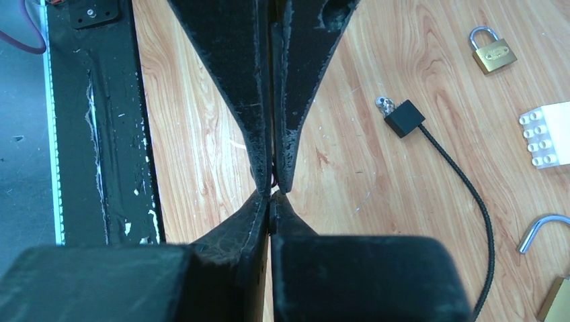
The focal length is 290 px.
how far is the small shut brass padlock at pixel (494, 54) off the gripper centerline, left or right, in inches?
Approximately 10 in to the right.
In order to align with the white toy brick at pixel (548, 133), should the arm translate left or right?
From what I can see, right.
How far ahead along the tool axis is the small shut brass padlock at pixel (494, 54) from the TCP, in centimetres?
23 cm or so.
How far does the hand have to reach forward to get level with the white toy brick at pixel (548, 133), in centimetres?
Around 13 cm to go.
